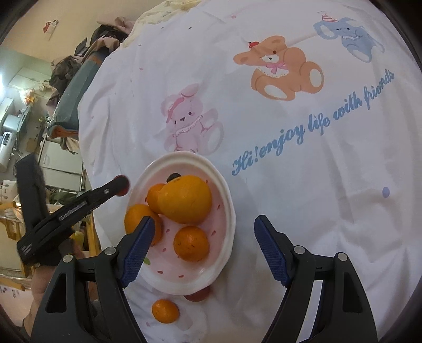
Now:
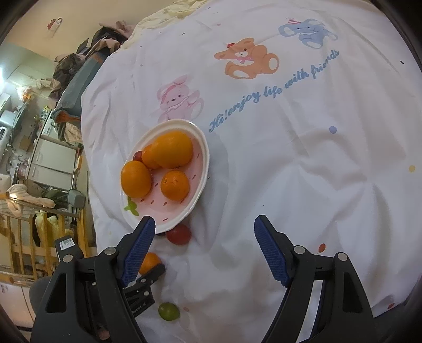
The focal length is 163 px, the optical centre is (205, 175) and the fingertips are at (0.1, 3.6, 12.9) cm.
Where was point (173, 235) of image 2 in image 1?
[192, 297]
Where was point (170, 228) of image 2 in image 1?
[188, 295]
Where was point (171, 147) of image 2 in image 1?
[185, 204]
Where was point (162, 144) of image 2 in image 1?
[173, 198]
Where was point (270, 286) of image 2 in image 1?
out of view
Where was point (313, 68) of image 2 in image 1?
[366, 92]
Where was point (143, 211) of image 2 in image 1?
[155, 259]
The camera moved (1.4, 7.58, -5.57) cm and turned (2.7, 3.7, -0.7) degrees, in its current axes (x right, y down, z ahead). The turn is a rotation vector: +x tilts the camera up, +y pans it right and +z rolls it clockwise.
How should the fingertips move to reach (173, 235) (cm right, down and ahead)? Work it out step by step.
In image 1: (192, 297)
Lens distortion: too large to triangulate
Estimated depth ≈ 21.1 cm
Right of the camera ≈ -4.3 cm
Down from the camera ≈ 8.3 cm
From the fingertips = (right, down, depth) - fingertips = (-4.3, 8.3, 21.1) - (0.1, 3.6, 12.9) = (-4.4, 4.7, 8.2) cm
Between the fingers? no
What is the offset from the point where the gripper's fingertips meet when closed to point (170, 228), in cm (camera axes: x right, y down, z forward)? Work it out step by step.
In image 1: (188, 295)
Lens distortion: too large to triangulate
Estimated depth ≈ 19.9 cm
Right of the camera ≈ -4.5 cm
Down from the camera ≈ 6.8 cm
From the fingertips = (right, down, depth) - fingertips = (-4.5, 6.8, 19.9) - (0.1, 3.6, 12.9) = (-4.6, 3.2, 7.0) cm
Between the fingers? no
